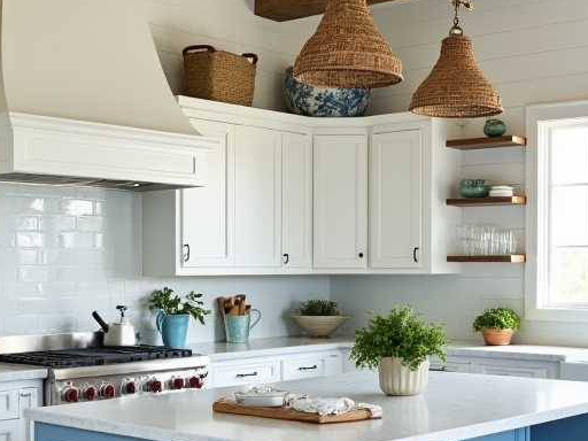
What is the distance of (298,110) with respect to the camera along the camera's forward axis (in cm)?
695

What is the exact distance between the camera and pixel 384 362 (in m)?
3.91

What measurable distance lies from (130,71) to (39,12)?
567 millimetres

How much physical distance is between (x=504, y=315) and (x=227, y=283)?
70.0 inches

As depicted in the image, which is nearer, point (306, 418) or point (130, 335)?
point (306, 418)

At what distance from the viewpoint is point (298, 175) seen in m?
6.74

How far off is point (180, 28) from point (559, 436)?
3.45 meters

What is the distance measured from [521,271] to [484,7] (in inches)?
67.0

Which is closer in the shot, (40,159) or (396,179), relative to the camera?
(40,159)

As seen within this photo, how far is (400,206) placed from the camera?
6.61 metres

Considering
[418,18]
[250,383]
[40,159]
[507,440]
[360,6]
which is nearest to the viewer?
[360,6]

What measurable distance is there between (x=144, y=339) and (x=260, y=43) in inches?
84.5

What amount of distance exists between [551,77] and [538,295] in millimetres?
1341

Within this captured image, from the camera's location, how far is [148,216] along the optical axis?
6.18 m

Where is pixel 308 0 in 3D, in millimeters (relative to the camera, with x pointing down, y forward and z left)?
(-1374, 6621, -93)

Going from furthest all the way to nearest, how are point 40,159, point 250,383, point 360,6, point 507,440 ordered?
point 250,383 → point 40,159 → point 507,440 → point 360,6

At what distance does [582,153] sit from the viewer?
6.32 metres

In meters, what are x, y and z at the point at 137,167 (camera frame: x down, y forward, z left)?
(-0.27, 5.38, 0.80)

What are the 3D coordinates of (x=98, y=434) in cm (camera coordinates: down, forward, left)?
(73, 352, 67)

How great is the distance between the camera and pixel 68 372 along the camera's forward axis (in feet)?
16.2

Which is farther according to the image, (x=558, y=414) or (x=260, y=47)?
(x=260, y=47)

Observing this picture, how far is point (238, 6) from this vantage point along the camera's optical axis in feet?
22.4

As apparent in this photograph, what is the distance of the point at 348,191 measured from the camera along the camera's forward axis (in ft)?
22.3
